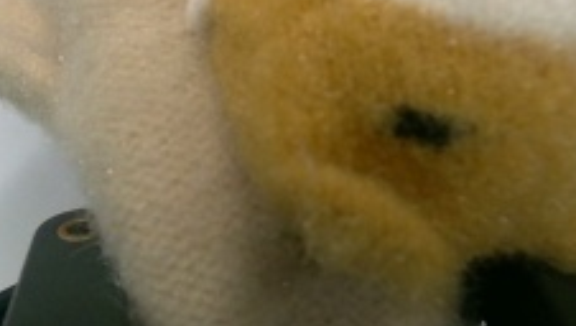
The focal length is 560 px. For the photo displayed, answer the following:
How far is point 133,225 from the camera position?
0.065m

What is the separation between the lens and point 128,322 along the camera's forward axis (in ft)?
0.211

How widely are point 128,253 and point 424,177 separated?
3.5 cm

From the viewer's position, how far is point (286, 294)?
0.066m

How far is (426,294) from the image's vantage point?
0.221 ft

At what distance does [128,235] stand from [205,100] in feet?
0.061

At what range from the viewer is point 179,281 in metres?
0.064

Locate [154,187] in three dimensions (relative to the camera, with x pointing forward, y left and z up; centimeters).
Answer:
(6.5, 1.6, -0.3)

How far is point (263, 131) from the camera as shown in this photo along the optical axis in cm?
6.3

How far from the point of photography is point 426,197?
64 mm

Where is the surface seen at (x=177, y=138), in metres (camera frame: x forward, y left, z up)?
(0.066, 0.013, 0.003)

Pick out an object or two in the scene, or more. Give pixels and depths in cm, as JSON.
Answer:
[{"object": "glove", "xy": [261, 235], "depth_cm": 6.6}]

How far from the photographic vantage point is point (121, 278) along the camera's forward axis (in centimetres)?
6.6

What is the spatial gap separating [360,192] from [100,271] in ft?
0.114
